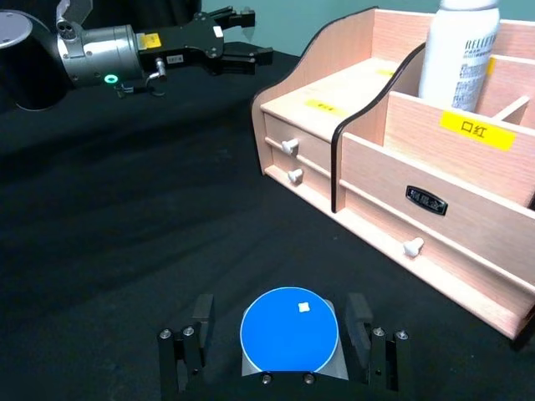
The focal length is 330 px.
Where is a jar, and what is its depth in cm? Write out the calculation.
Pixel: (290, 333)
Endpoints: (240, 330), (339, 334)
Apparent size = sqrt((339 - 240)^2 + (334 - 330)^2) = 99 px
Real size: about 5.4 cm
Distance from the camera = focal length * real size / apparent size = 330 * 5.4 / 99 = 18.0 cm
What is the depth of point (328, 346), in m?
0.171
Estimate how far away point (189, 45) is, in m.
0.364
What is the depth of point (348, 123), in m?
0.261
